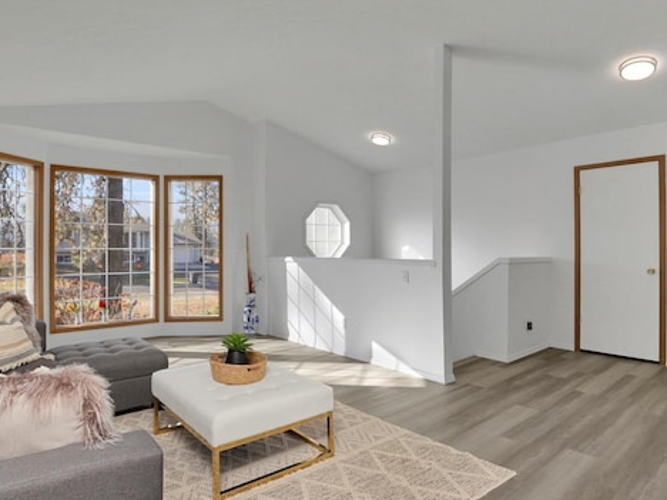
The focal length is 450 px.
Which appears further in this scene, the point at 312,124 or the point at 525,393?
the point at 312,124

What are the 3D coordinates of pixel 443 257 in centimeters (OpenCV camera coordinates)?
(91, 6, 366)

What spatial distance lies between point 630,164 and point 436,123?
2.21 m

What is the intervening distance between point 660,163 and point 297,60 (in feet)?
11.7

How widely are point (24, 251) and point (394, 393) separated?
3.98 m

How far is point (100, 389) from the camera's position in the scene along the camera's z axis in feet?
5.22

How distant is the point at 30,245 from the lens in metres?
4.74

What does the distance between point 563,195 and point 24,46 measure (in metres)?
4.98

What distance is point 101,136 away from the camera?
4.64 m

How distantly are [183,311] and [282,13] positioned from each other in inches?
153

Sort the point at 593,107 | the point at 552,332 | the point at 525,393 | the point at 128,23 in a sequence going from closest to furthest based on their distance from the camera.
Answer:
1. the point at 128,23
2. the point at 525,393
3. the point at 593,107
4. the point at 552,332

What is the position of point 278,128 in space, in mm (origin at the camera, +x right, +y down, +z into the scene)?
(-692, -1542, 5689)

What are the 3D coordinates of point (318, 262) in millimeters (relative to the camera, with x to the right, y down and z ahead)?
(-160, 138, 4953)

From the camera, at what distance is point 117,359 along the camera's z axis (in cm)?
316

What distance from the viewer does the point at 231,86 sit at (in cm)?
460

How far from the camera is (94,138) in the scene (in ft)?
15.3

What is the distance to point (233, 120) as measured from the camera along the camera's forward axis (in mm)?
5541

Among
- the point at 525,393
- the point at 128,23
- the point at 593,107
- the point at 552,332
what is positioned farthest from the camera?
the point at 552,332

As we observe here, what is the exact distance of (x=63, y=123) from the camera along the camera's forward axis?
174 inches

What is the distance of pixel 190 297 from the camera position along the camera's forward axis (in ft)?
18.6

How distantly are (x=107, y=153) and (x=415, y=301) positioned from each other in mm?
3852

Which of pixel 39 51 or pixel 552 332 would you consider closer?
pixel 39 51

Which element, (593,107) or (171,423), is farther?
(593,107)
